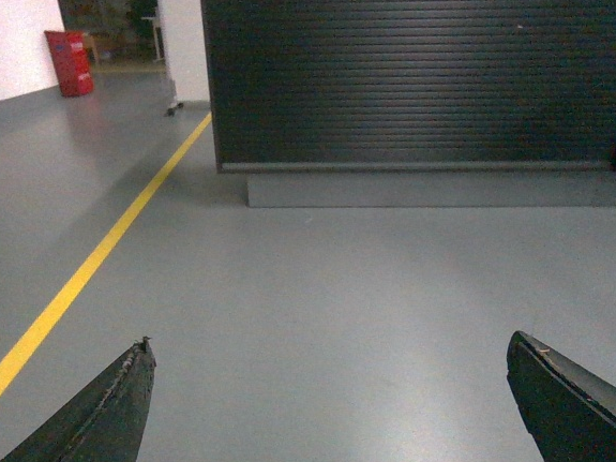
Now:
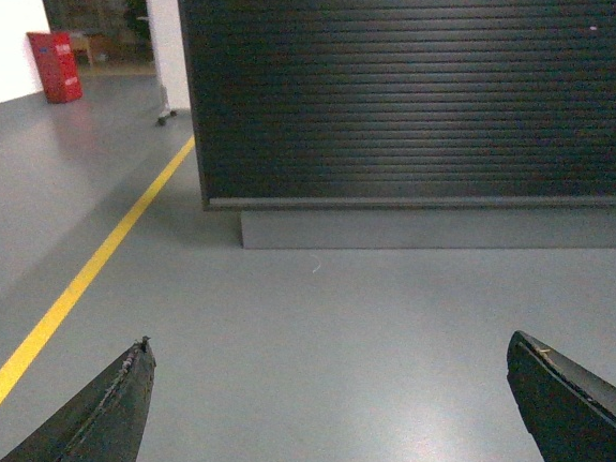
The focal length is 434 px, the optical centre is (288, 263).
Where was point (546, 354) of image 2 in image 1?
on the gripper
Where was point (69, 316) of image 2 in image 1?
[103, 265]
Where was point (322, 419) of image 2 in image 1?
[320, 338]
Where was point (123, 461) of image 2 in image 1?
on the gripper
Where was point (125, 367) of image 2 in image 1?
on the gripper
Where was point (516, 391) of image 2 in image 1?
on the gripper
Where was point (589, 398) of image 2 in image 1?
on the gripper
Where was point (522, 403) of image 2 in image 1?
on the gripper
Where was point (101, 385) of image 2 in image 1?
on the gripper
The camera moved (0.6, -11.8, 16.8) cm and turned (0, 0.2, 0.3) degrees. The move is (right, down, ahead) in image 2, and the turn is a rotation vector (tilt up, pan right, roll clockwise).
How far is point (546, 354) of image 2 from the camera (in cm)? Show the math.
Match in image 1: it moves with the camera, so can't triangulate
Depth: about 8.6 cm
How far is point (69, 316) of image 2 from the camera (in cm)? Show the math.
Match in image 1: (103, 265)
Lens distortion: small
Without the rotation = (103, 265) rotated by (0, -0.2, -0.3) degrees = (101, 266)
Disparity in y = 266 - 316 = -50 px
Pixels from centre = 266 - 263 = 3 px
Depth = (focal length * move down - pixels from centre * move ahead) / disparity = (434 * (-11.8) - 3 * 16.8) / (-50) = (-5121.2 - 50.4) / (-50) = -5171.6 / (-50) = 103.4 cm
